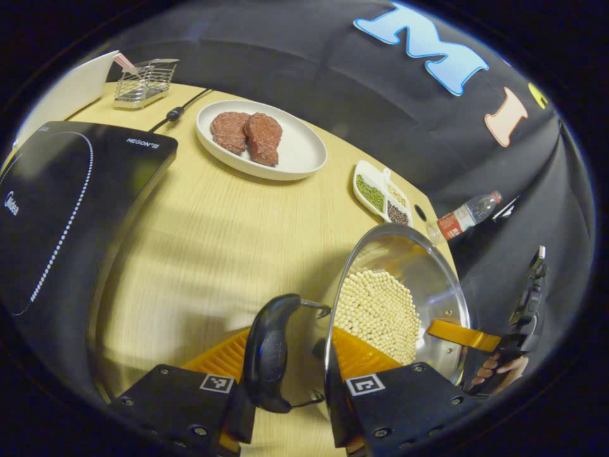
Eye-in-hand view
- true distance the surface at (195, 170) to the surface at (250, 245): 5 inches
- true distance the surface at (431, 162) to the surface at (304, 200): 23 inches
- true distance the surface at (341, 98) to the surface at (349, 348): 22 inches
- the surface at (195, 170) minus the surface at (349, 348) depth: 4 inches
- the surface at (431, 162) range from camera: 22 inches
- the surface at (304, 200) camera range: 10 inches
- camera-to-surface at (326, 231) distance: 10 inches
